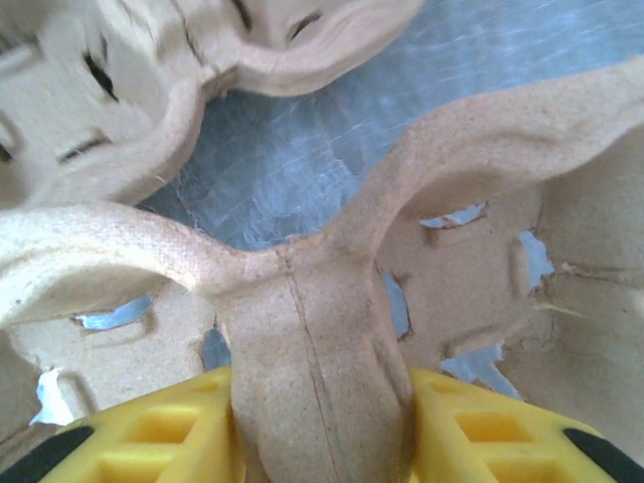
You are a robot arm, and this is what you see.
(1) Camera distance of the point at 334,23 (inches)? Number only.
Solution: 5.5
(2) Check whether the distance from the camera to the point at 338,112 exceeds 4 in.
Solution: Yes
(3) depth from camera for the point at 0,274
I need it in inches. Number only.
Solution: 2.6
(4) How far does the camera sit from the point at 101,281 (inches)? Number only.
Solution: 3.1
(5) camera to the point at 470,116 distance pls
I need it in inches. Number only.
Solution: 2.7
